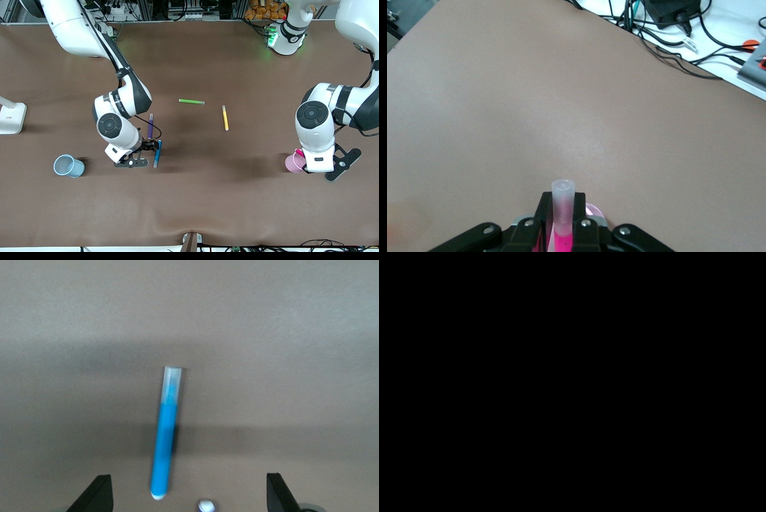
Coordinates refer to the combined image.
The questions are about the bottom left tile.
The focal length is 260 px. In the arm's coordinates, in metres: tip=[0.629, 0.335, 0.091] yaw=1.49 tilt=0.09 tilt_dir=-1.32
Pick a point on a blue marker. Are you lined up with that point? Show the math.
Blue marker: pixel (165, 436)
Where the gripper would land: (202, 431)
Gap right in the image: about -0.033 m
Gap up in the image: about -0.001 m
Image right, in the arm's axes = (cos(yaw), sin(yaw)) = (cos(1.49), sin(1.49)) = (0.081, 0.997)
Image up, in the arm's axes = (-sin(yaw), cos(yaw)) = (-0.997, 0.081)
Move = gap right * image right + gap up * image up = -0.033 * (0.081, 0.997) + (-0.001) * (-0.997, 0.081) = (-0.002, -0.033) m
Target = tip + move = (0.629, 0.335) + (-0.002, -0.033) = (0.627, 0.302) m
Length of the move = sqrt((-0.002)^2 + (-0.033)^2) = 0.033 m
Lined up (within 0.02 m)? 0.033 >= 0.02, so no
